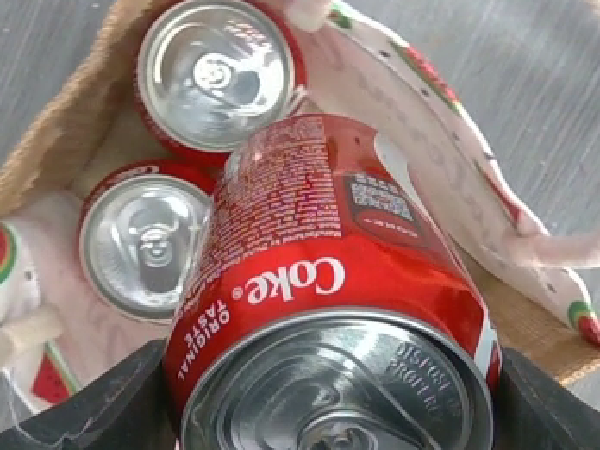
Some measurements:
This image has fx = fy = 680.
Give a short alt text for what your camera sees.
Gripper holding a soda can above a lined container

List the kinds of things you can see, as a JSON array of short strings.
["soda cans", "fabric-lined container", "gripper fingers", "grey surface"]

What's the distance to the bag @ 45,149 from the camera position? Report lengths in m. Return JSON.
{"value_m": 0.235}

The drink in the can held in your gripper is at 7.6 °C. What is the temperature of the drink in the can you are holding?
The drink in the can is at 7.6 °C.

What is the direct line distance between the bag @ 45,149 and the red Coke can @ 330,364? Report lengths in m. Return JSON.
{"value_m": 0.161}

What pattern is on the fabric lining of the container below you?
The pale fabric is printed with watermelon slices and small dark seed-like marks.

